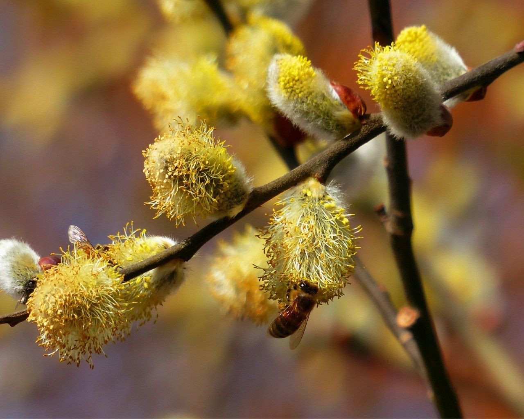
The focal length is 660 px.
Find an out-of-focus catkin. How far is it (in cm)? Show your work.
Pixel: (241, 278)
Endpoints: (233, 236), (247, 319)
Size in the image = √((247 − 233)² + (319 − 236)²) = 84 px
Physical size ≈ 1.9 cm
Distance from the camera = focal length × physical size / size in the image = 660 × 1.9 / 84 = 14.9 cm
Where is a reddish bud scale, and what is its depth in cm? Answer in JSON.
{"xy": [350, 100], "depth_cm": 12.5}
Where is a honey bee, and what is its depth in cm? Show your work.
Pixel: (295, 313)
Endpoints: (283, 336), (310, 282)
Size in the image = √((310 − 283)² + (336 − 282)²) = 60 px
Physical size ≈ 1.2 cm
Distance from the camera = focal length × physical size / size in the image = 660 × 1.2 / 60 = 13.2 cm
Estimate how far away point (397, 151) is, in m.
0.14
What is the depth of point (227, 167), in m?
0.12
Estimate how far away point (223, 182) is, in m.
0.12
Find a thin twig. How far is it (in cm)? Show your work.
Pixel: (388, 314)
Endpoints: (353, 256), (427, 379)
Size in the image = √((427 − 353)² + (379 − 256)²) = 144 px
Physical size ≈ 3.9 cm
Distance from the camera = focal length × physical size / size in the image = 660 × 3.9 / 144 = 17.9 cm
